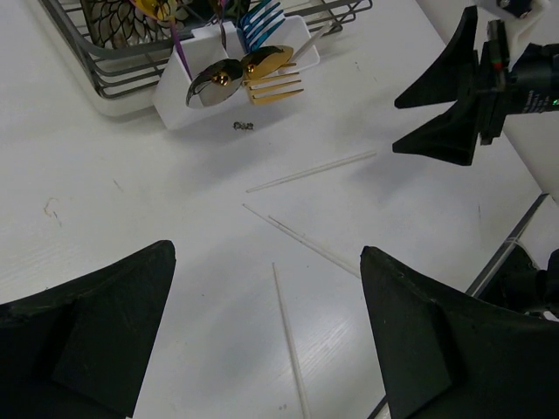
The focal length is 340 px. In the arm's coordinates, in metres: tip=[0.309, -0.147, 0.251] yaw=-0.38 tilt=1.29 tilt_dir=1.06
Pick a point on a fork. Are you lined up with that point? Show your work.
Fork: pixel (253, 24)
Spot straight below the gripper: (177, 305)
Gap right in the picture ≈ -0.002 m
Gap up in the picture ≈ 0.167 m
Picture right, in the arm's axes = (cos(yaw), sin(yaw)) = (cos(-0.38), sin(-0.38)) = (0.929, -0.371)
Picture up, in the arm's axes = (-sin(yaw), cos(yaw)) = (0.371, 0.929)
Move = gap right * picture right + gap up * picture up = -0.002 * (0.929, -0.371) + 0.167 * (0.371, 0.929) = (0.060, 0.156) m
New position = tip + move = (0.309, -0.147) + (0.060, 0.156) = (0.369, 0.009) m
Length of the move = sqrt(0.060^2 + 0.156^2) = 0.167 m
Lined up (within 0.02 m)? 0.167 >= 0.02, so no
